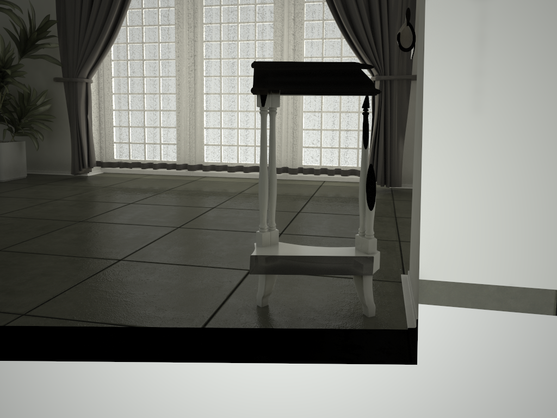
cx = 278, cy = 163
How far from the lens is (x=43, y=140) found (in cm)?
472

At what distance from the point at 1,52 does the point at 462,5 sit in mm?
3919

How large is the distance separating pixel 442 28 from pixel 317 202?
1902 mm

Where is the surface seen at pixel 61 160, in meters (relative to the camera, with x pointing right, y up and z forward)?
(-2.21, 0.03, 4.88)

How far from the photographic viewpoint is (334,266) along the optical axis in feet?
5.05

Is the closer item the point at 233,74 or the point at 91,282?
the point at 91,282

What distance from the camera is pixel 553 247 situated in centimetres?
177

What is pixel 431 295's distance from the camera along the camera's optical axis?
188 cm

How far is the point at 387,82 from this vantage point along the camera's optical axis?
3880 millimetres

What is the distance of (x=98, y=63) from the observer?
14.5 ft

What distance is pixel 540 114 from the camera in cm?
173

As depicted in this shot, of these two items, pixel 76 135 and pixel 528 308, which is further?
pixel 76 135

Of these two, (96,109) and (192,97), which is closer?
(192,97)

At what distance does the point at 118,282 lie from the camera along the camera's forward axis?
5.96 ft

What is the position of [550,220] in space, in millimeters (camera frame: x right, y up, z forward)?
(997, -209, 1759)

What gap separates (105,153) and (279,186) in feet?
5.85

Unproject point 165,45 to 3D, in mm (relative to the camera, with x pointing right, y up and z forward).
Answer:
(-1064, 1102, 4505)

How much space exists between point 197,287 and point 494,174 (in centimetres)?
118

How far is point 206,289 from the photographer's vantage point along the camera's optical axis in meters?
1.75

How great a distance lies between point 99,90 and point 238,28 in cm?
151

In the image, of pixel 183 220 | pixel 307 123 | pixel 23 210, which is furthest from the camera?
pixel 307 123

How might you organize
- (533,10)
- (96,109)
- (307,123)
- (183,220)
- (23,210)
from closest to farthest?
(533,10) < (183,220) < (23,210) < (307,123) < (96,109)

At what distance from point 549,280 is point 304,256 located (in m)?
0.95
